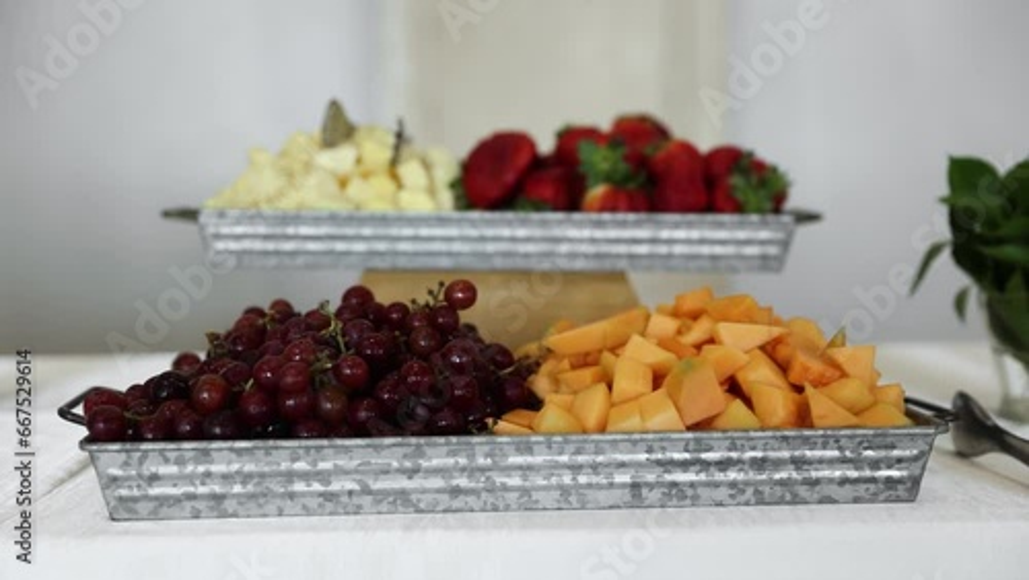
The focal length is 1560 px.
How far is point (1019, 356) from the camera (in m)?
1.002
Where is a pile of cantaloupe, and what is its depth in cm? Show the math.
Pixel: (700, 375)
Edge pixels: (531, 379), (898, 387)
Size in pixels = sqrt((898 - 531)**2 + (387 - 379)**2) = 367 px
Physical size ~ 18.8 cm
Distance from the camera = focal length * physical size / size in pixels = 1560 * 18.8 / 367 = 79.9 cm
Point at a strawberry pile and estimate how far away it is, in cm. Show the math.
Pixel: (616, 173)
Edge pixels: (464, 169), (785, 177)
Size in pixels = sqrt((785 - 464)**2 + (177 - 169)**2) = 321 px
Physical size ~ 25.2 cm
Distance from the camera = focal length * physical size / size in pixels = 1560 * 25.2 / 321 = 122.5 cm
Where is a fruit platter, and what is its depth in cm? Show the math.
Pixel: (505, 416)
Edge pixels: (66, 416), (943, 422)
Size in pixels = sqrt((943 - 66)**2 + (422 - 416)**2) = 877 px
Physical size ~ 42.7 cm
Distance from the camera = focal length * physical size / size in pixels = 1560 * 42.7 / 877 = 76.0 cm
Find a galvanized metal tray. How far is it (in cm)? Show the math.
Pixel: (513, 469)
Edge pixels: (99, 482), (927, 457)
Size in pixels = sqrt((927 - 99)**2 + (482 - 457)**2) = 828 px
Physical size ~ 39.7 cm
Distance from the camera = focal length * physical size / size in pixels = 1560 * 39.7 / 828 = 74.8 cm
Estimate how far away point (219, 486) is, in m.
0.737
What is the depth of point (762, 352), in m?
0.816
